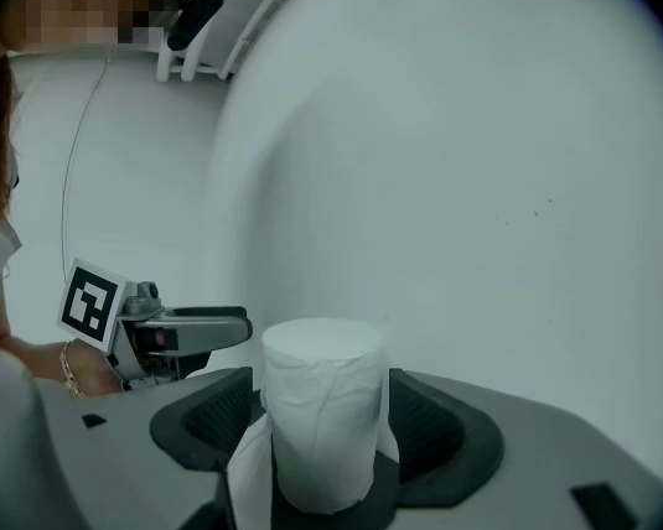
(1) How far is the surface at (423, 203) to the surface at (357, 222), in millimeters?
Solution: 50mm
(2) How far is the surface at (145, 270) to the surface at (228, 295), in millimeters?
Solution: 745mm
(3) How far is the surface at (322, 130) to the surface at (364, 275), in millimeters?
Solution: 155mm
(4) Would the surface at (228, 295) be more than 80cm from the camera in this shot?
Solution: no
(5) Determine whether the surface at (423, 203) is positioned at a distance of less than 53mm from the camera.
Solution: no
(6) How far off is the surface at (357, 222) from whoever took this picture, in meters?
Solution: 0.139m
